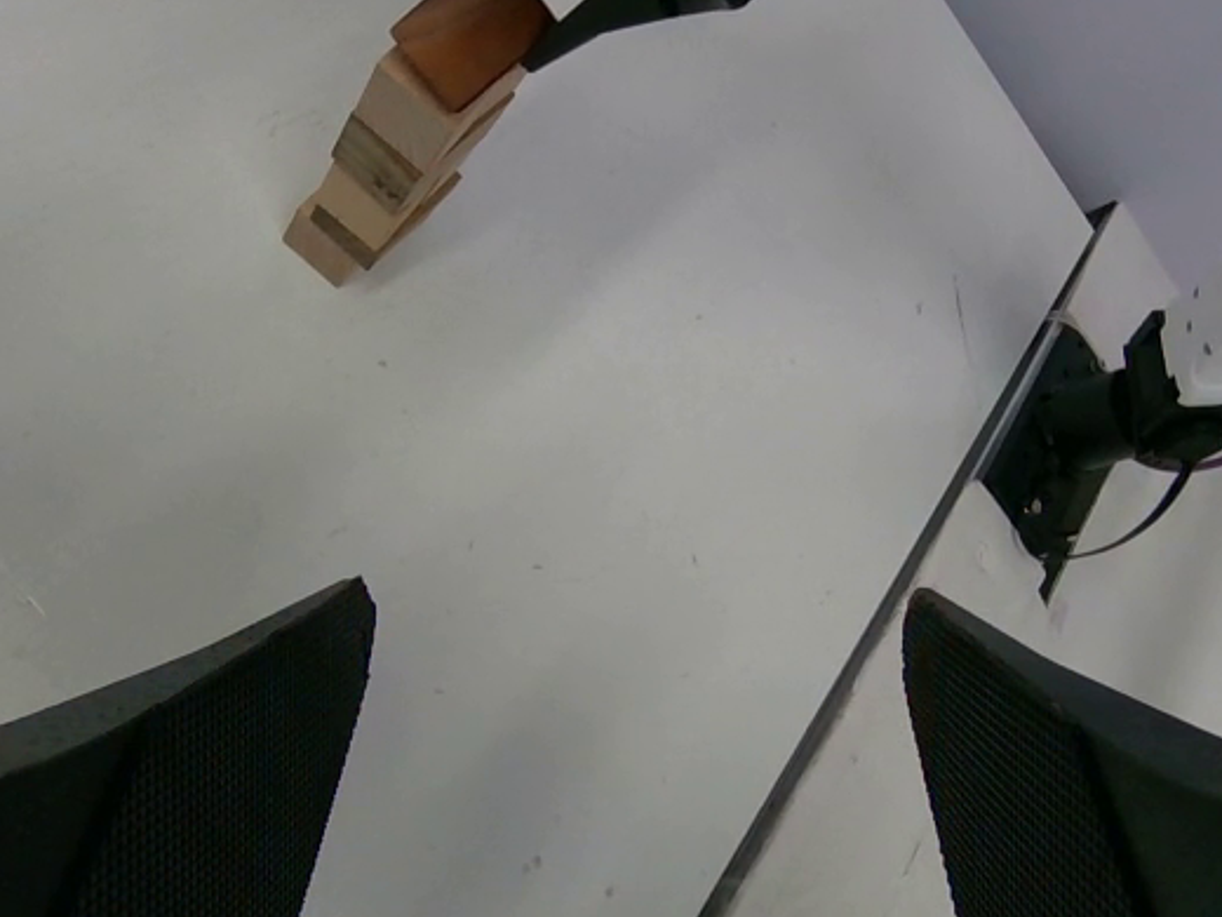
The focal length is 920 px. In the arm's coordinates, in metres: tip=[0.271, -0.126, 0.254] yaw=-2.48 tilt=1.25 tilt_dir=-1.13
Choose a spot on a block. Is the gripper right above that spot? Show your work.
Block: at (480, 22)
Going straight down, the gripper lands at: (299, 701)
Gap right in the picture ≈ -0.006 m (measured in the arm's xy plane; from this camera angle, the point appears right of the landing spot)
Gap up in the picture ≈ 0.188 m
Picture right, in the arm's axes = (cos(yaw), sin(yaw)) = (cos(-2.48), sin(-2.48)) = (-0.789, -0.614)
Picture up, in the arm's axes = (-sin(yaw), cos(yaw)) = (0.614, -0.789)
Move = gap right × picture right + gap up × picture up = -0.006 × (-0.789, -0.614) + 0.188 × (0.614, -0.789) = (0.120, -0.145) m
Goal = tip + move = (0.271, -0.126) + (0.120, -0.145) = (0.391, -0.271) m
Distance to move = √(0.120² + (-0.145)²) = 0.188 m
Lined up (within 0.02 m)? 0.188 ≥ 0.02, so no
